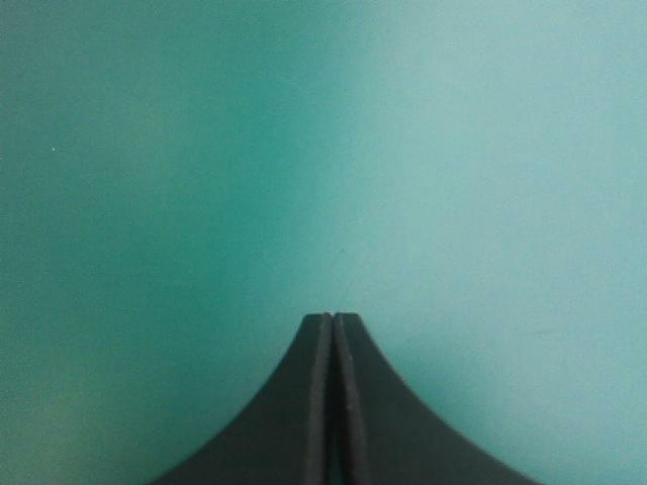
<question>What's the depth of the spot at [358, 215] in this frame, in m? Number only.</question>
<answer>0.139</answer>
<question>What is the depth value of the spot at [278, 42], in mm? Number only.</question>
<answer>160</answer>
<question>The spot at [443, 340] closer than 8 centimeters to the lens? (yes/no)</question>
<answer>no</answer>
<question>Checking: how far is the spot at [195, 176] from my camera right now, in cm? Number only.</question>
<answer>15.0</answer>
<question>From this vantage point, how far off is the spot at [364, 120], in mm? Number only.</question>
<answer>147</answer>
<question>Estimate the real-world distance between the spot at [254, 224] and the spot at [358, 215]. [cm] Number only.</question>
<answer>3.0</answer>
